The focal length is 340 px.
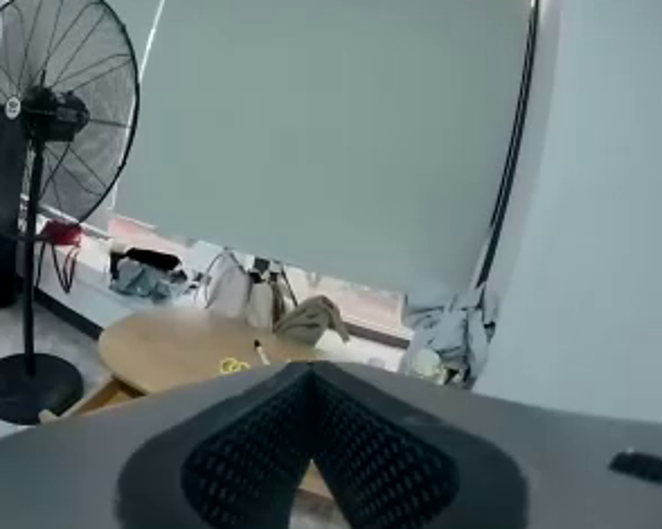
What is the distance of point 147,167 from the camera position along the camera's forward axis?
144.6 cm

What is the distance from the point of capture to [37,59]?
0.68 m

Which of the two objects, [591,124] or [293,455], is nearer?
[293,455]

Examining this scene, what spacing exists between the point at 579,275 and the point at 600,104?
537 millimetres

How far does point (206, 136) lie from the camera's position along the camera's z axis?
137.5 centimetres

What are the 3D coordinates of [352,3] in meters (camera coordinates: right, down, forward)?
(0.109, -1.086, 1.162)

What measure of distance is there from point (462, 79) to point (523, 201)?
0.54 meters

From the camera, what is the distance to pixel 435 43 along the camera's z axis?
1163 mm

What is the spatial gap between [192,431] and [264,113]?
1439 mm

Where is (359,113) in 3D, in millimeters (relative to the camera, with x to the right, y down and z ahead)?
(120, -602, 1270)

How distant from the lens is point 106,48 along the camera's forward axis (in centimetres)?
69.2

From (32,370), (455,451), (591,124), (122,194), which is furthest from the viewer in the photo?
(122,194)

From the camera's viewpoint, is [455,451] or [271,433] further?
[271,433]

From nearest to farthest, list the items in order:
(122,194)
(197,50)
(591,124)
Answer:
(591,124), (197,50), (122,194)

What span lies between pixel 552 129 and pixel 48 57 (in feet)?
5.16

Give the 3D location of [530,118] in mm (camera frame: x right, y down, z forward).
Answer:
(771, -527, 1120)

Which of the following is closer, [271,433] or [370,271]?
[271,433]

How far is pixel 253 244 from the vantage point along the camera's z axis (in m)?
1.46

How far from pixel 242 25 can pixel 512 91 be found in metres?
1.20

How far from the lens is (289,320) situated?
4.007 feet

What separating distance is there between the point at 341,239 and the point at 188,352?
2.418 feet

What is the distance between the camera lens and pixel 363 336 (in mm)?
1521

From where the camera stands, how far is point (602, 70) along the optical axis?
81.8 centimetres
